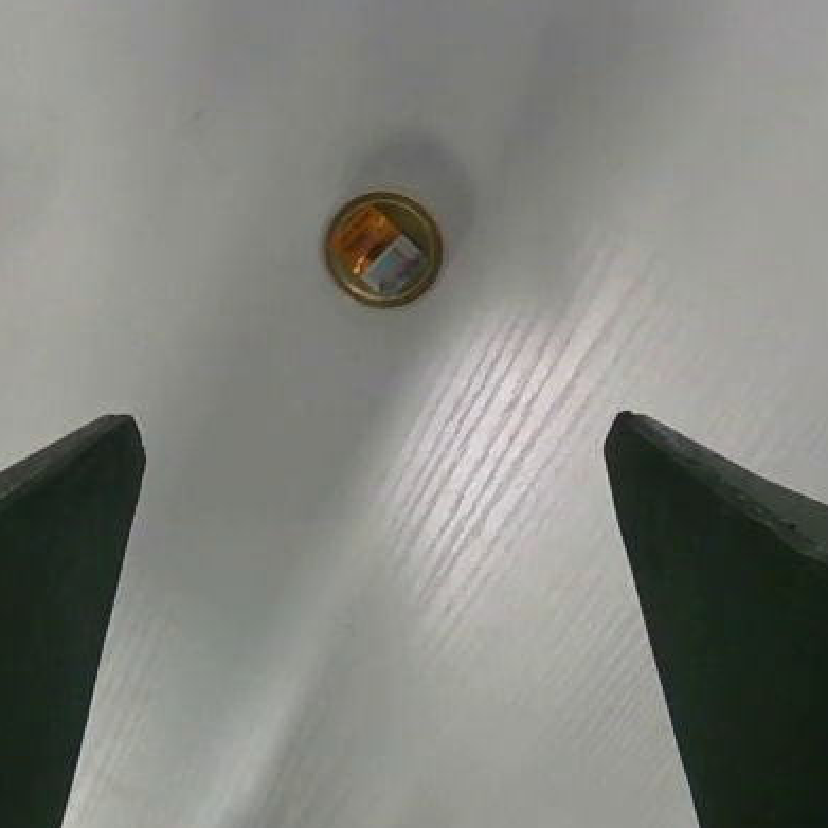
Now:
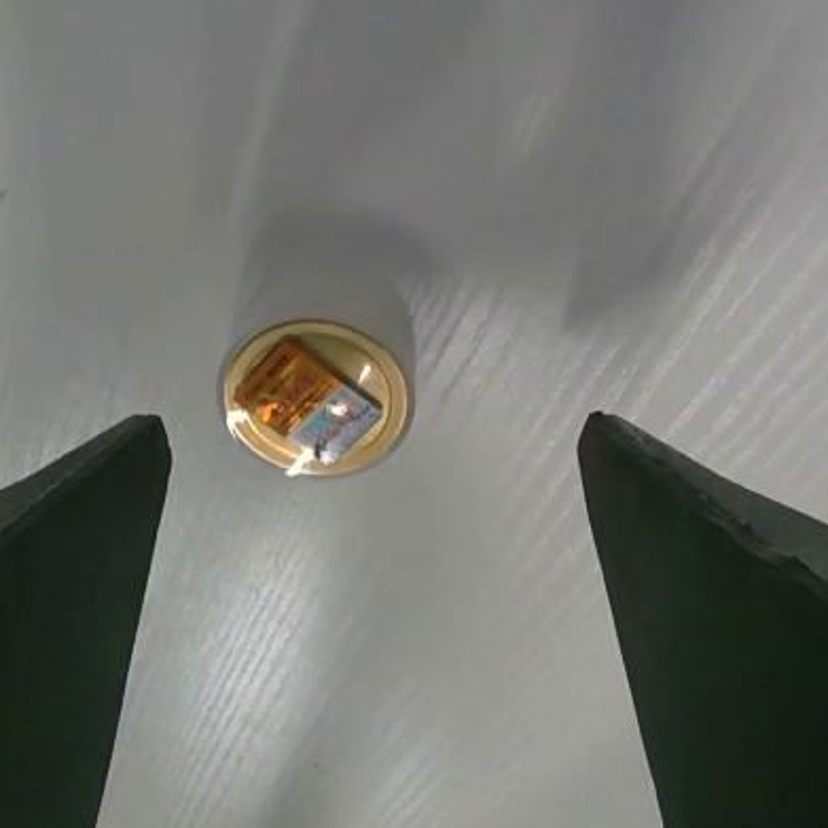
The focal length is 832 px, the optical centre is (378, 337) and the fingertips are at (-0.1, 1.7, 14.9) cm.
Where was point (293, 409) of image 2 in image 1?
[366, 256]
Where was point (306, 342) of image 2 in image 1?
[380, 207]
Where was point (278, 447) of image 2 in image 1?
[355, 284]
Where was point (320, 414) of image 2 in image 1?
[385, 258]
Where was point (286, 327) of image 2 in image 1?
[368, 198]
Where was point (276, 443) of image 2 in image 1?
[353, 281]
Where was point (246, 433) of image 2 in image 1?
[335, 272]
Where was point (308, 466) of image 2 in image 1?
[375, 297]
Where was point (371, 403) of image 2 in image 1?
[420, 250]
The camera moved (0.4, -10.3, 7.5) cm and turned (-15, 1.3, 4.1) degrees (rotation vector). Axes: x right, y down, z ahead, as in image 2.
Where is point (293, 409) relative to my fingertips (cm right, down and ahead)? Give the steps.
Match in image 1: (366, 256)
Lens distortion: small
With the camera's turn undone = (366, 256) rotated by (15, -1.3, -4.1) degrees = (331, 27)
Parallax in y = 27 - 409 = -382 px
Pixels from centre = 27 - 337 = -310 px
Depth = (focal length * move down - pixels from centre * move ahead) / parallax = (832 * (-10.3) - (-310) * 7.5) / (-382) = (-8569.6 - (-2325)) / (-382) = -6244.6 / (-382) = 16.3 cm
Right of the camera = (x - centre x) * depth / focal length = (293 - 378) * 16.3 / 832 = -1.7 cm
Down from the camera = (y - centre y) * depth / focal length = (409 - 337) * 16.3 / 832 = 1.4 cm
Offset = (right, down, depth) - fingertips = (-1.7, 1.4, 16.3) - (-0.1, 1.7, 14.9) = (-1.6, -0.3, 1.4) cm
Between the fingers? maybe
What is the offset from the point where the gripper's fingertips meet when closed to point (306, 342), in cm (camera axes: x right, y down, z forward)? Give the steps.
Match in image 1: (380, 207)
Lens distortion: small
With the camera's turn undone = (380, 207) rotated by (15, -1.3, -4.1) degrees = (342, -30)
Parallax in y = -30 - 342 = -372 px
Pixels from centre = -30 - 337 = -367 px
Depth = (focal length * move down - pixels from centre * move ahead) / parallax = (832 * (-10.3) - (-367) * 7.5) / (-372) = (-8569.6 - (-2752.5)) / (-372) = -5817.1 / (-372) = 15.6 cm
Right of the camera = (x - centre x) * depth / focal length = (306 - 378) * 15.6 / 832 = -1.4 cm
Down from the camera = (y - centre y) * depth / focal length = (342 - 337) * 15.6 / 832 = 0.1 cm
Offset = (right, down, depth) - fingertips = (-1.4, 0.1, 15.6) - (-0.1, 1.7, 14.9) = (-1.3, -1.6, 0.7) cm
Between the fingers? no
